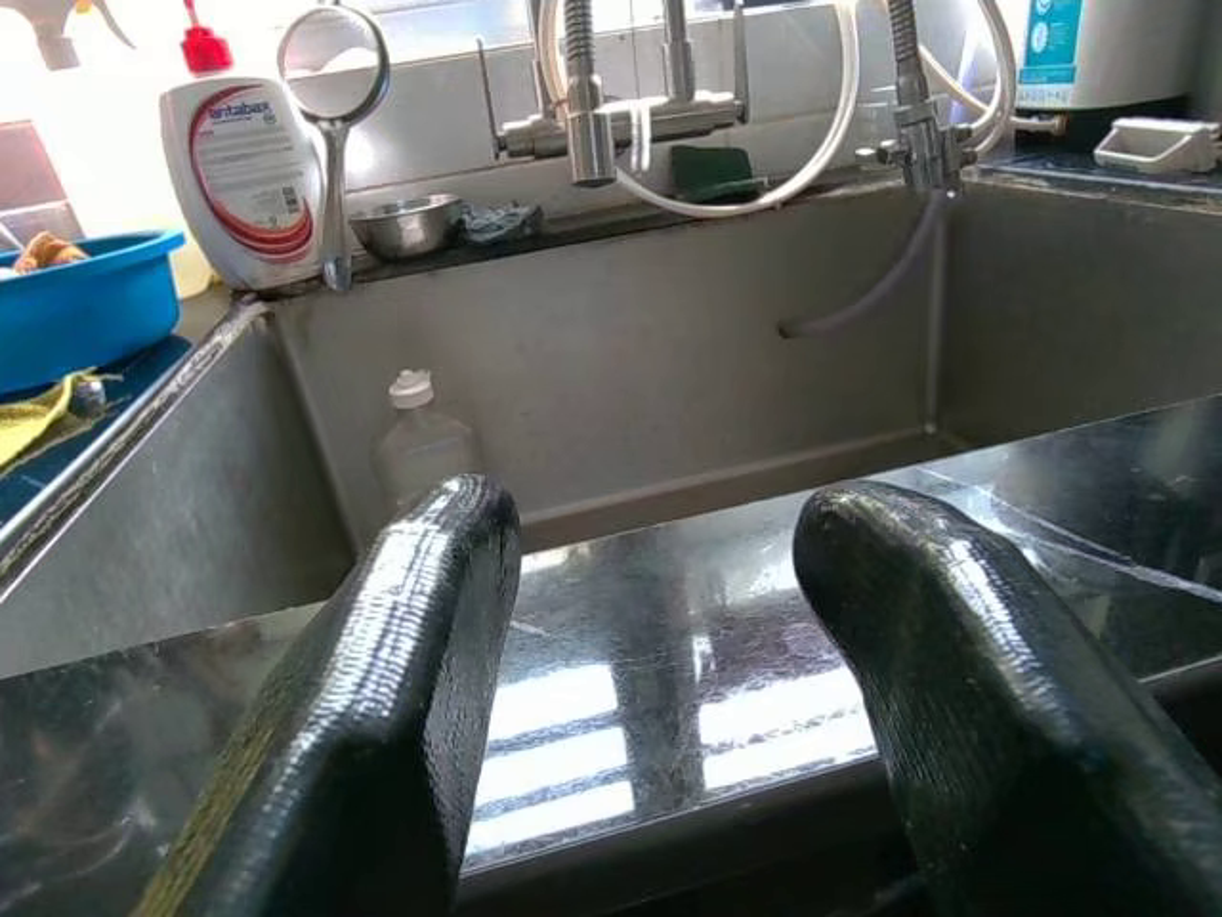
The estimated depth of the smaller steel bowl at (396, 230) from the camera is 21.0in.
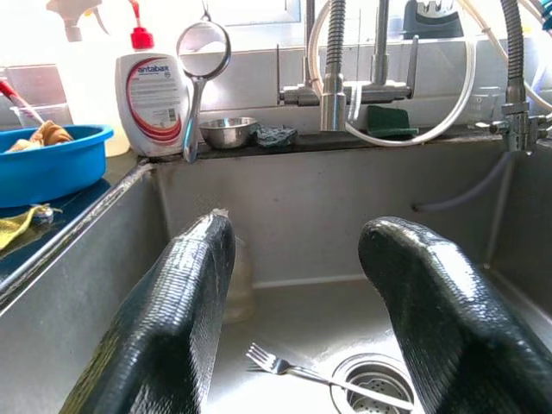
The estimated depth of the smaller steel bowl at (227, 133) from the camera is 18.5in.
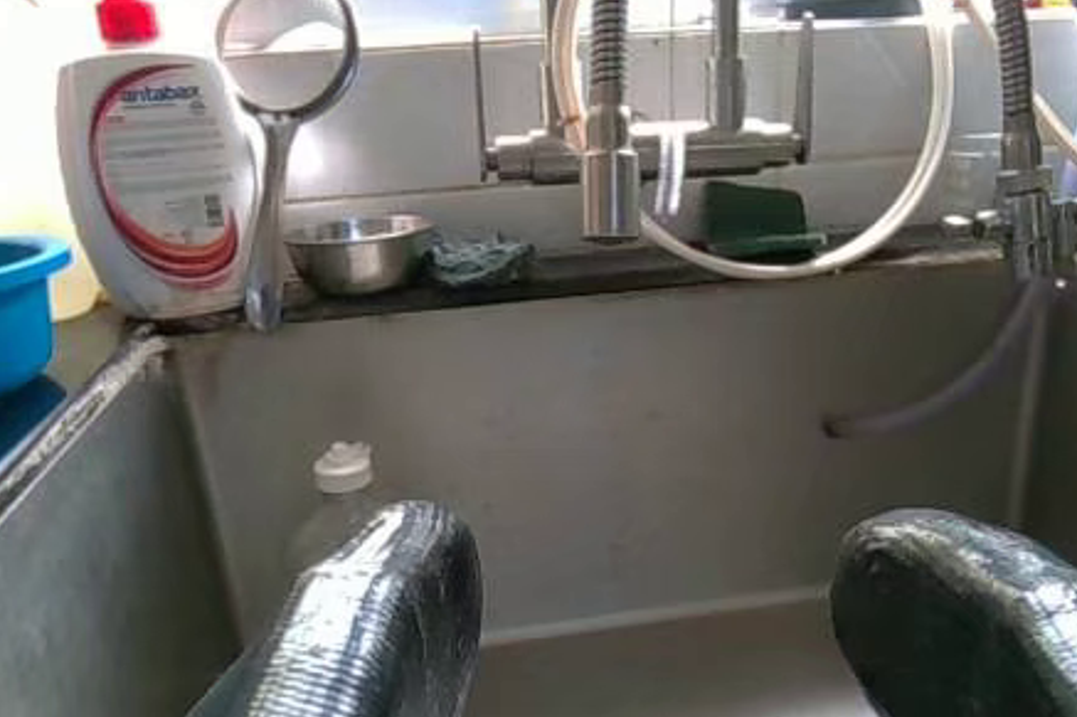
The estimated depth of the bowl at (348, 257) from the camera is 20.9in.
